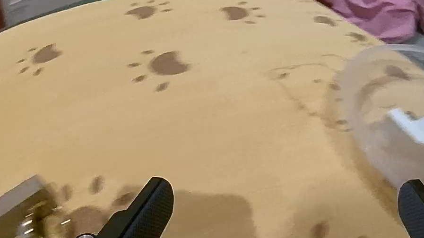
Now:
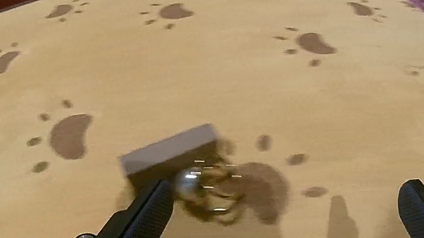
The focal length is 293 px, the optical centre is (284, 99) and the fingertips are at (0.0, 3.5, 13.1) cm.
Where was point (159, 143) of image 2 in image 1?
[1, 199]
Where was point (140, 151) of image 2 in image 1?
out of view
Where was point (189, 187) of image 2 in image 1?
out of view
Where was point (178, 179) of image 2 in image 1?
[19, 229]
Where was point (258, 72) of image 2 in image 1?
[104, 107]
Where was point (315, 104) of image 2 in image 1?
[153, 134]
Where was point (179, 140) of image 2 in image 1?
[13, 194]
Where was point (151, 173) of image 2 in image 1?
[0, 225]
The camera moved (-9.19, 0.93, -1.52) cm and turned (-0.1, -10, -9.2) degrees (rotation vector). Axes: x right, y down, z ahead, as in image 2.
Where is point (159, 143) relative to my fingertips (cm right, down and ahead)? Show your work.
In image 1: (1, 199)
Lens distortion: too large to triangulate
Depth by eye ≈ 15.4 cm
Right of the camera ≈ -7.1 cm
Down from the camera ≈ 2.5 cm
From the fingertips = (right, down, depth) − fingertips = (-7.1, 2.5, 15.4) − (0.0, 3.5, 13.1) = (-7.1, -1.0, 2.3) cm
If I closed now, would that point be between the fingertips? no
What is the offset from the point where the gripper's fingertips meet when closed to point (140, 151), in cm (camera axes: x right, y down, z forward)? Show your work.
In image 1: out of view, so can't triangulate
Depth by eye ≈ 14.7 cm
Right of the camera ≈ -8.0 cm
Down from the camera ≈ 2.9 cm
From the fingertips = (right, down, depth) − fingertips = (-8.0, 2.9, 14.7) − (0.0, 3.5, 13.1) = (-8.0, -0.6, 1.6) cm
If I closed now, would that point be between the fingertips? no
